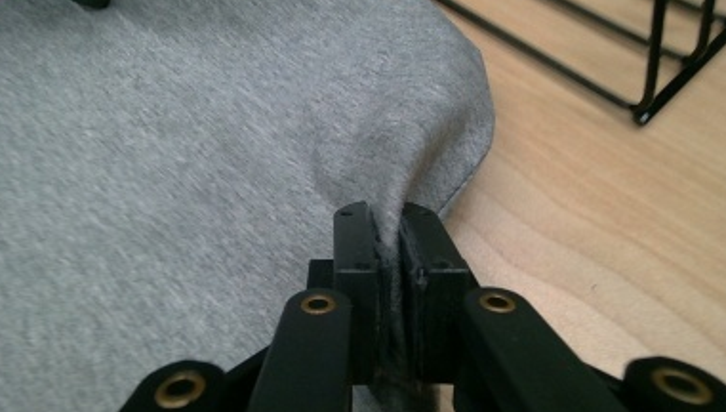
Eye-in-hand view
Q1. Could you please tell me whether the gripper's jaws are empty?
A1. No, they aren't empty.

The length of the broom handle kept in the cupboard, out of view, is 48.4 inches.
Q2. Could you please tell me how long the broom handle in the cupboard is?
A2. The broom handle is 48.4 inches long.

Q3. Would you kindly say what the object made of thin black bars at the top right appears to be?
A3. It appears to be part of a black wire rack or stand.

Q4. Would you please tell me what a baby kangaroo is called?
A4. A baby kangaroo is called a joey.

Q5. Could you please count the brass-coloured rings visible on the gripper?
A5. There are four brass-coloured rings visible.

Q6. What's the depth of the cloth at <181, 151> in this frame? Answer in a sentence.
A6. The cloth at <181, 151> is at a depth of 146 millimetres.

